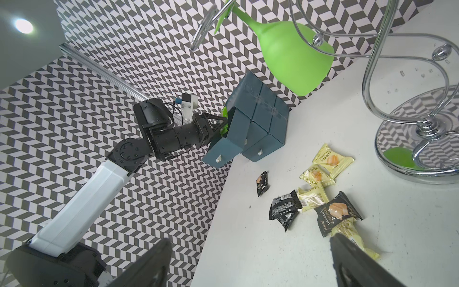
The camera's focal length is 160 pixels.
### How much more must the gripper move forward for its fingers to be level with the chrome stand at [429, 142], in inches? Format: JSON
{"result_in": 5.6}

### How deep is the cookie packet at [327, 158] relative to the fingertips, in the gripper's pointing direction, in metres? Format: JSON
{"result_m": 0.249}

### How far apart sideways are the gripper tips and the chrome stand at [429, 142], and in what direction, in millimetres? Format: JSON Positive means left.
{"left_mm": -256}

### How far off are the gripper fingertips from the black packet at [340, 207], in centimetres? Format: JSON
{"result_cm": 25.4}

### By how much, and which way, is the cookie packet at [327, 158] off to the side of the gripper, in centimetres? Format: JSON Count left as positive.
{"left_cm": -18.8}

